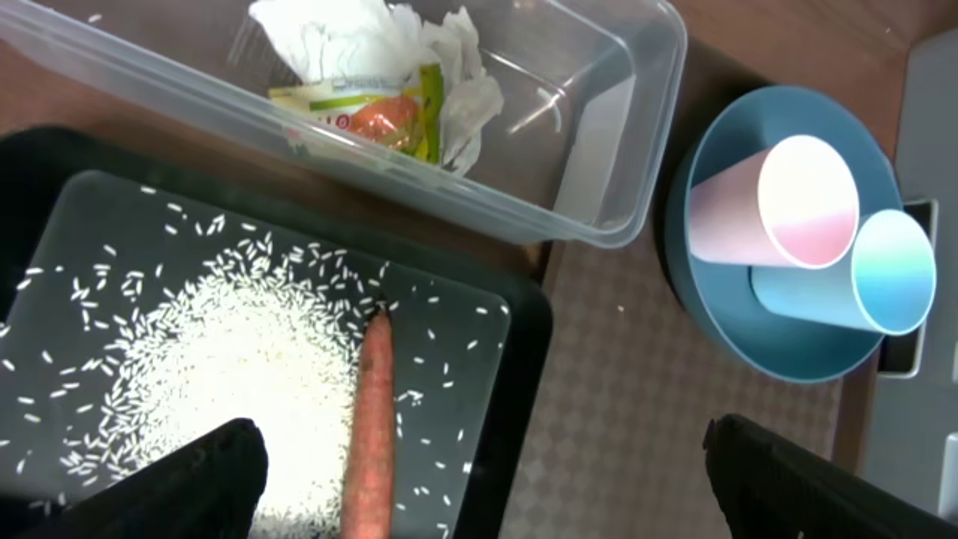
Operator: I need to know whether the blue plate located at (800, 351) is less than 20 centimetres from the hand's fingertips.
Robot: Nope.
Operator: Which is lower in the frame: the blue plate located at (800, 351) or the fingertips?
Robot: The fingertips.
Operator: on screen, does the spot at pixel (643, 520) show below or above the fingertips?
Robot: Below.
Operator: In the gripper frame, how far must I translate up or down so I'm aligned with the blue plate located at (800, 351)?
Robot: Down 13.1 centimetres.
